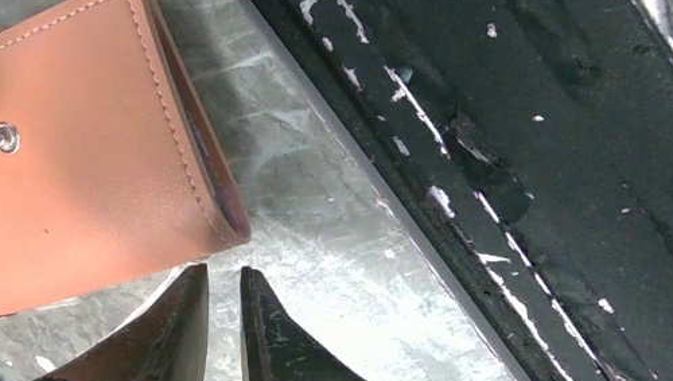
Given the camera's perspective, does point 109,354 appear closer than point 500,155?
Yes

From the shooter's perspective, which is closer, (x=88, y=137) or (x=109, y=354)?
(x=109, y=354)

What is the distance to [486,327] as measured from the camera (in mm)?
170

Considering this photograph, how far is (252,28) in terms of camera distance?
0.15 metres

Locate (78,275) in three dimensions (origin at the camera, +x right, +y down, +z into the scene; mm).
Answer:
(-74, 24, 158)

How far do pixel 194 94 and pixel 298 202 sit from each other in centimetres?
4.1

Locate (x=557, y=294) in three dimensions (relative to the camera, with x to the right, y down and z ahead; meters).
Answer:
(0.058, 0.028, 0.164)

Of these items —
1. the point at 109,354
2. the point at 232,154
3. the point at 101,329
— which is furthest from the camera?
the point at 101,329

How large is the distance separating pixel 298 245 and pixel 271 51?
55mm

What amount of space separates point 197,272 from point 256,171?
1.59 inches

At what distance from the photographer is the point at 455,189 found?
158 millimetres

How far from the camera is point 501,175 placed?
0.16 metres

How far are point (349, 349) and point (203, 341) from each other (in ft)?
0.18

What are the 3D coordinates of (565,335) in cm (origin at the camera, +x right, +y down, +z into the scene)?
(6.1, 4.0, 16.7)

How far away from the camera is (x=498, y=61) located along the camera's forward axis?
14.8 cm

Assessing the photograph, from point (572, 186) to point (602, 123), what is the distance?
0.02 metres

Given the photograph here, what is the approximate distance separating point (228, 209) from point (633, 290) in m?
0.11

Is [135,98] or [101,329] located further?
[101,329]

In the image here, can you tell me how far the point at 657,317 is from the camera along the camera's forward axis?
6.39 inches

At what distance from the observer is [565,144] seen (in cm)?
15.2

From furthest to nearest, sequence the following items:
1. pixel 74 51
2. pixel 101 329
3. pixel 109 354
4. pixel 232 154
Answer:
pixel 101 329
pixel 232 154
pixel 74 51
pixel 109 354

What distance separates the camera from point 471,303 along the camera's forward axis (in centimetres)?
16.8

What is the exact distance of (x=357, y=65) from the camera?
0.15 meters
